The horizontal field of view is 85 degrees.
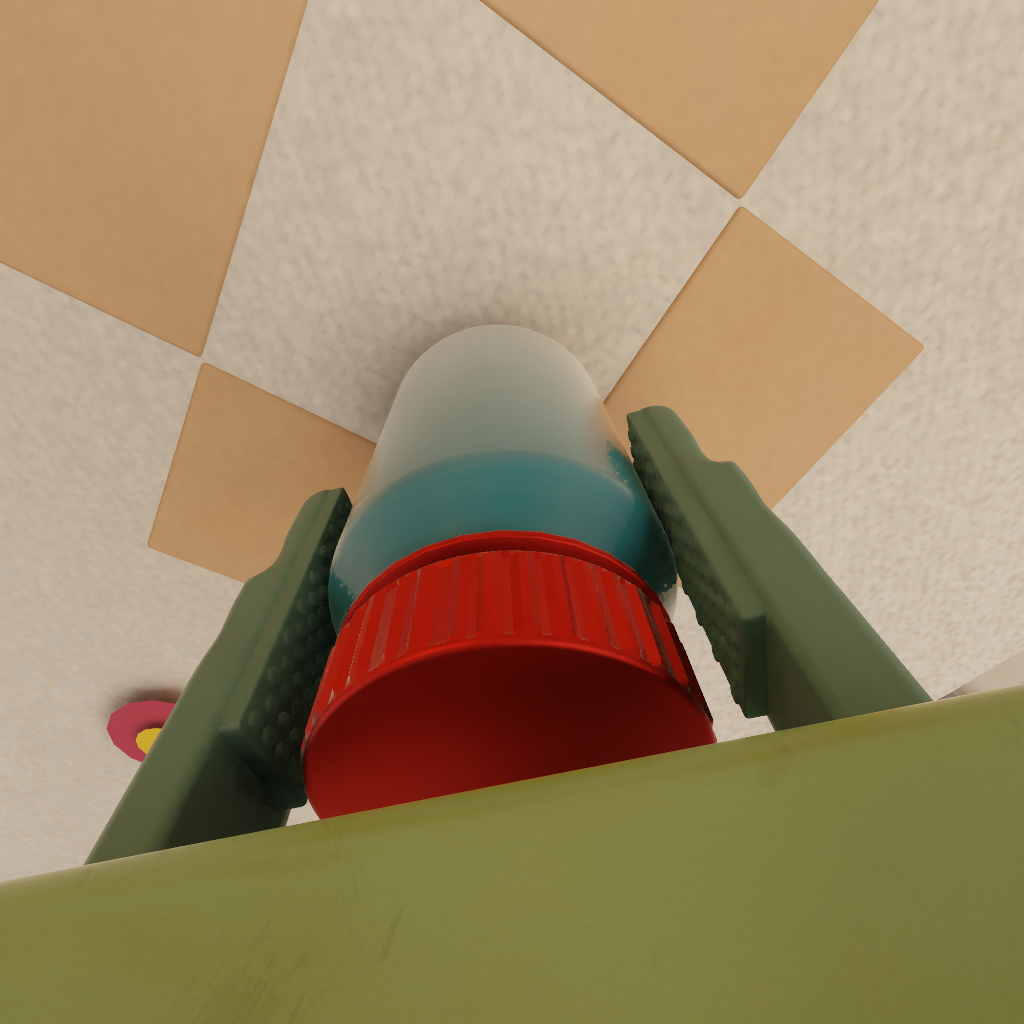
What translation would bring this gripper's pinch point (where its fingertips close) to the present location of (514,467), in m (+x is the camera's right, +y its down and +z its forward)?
(0.005, 0.002, -0.053)

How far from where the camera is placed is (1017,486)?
0.765ft

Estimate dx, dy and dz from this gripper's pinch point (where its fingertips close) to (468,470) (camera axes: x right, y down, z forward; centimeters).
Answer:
(-0.2, 0.2, -5.3)

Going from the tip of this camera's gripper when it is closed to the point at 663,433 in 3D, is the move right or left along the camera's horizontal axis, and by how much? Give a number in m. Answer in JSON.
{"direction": "right", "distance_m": 0.037}

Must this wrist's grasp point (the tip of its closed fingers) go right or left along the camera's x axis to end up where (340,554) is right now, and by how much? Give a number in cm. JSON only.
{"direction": "left", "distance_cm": 2.6}

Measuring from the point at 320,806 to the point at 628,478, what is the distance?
74 mm

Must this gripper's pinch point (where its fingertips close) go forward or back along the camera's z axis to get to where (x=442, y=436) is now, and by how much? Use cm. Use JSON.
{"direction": "back", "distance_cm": 4.1}

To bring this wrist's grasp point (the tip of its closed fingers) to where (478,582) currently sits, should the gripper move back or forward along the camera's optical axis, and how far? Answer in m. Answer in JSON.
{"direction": "back", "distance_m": 0.071}

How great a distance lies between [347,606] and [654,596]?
53mm

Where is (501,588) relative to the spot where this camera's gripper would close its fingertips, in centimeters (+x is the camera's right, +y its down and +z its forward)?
(0.4, 1.9, -7.3)

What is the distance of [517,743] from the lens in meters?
0.07

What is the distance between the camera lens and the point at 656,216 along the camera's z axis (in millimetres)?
175

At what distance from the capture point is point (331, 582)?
105 millimetres

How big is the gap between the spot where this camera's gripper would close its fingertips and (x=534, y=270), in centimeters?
7.9

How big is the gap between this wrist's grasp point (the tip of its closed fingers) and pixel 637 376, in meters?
0.08

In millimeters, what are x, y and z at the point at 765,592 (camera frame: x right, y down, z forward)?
(33, 11, 73)

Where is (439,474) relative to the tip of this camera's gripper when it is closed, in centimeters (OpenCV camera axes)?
(-0.7, 0.3, -5.2)

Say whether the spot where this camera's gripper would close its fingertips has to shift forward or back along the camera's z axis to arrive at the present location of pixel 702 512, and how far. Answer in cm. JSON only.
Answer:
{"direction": "back", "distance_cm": 5.3}

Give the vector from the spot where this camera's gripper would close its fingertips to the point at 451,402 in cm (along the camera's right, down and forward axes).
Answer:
(-0.8, -1.4, -2.7)

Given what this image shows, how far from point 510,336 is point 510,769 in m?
0.12
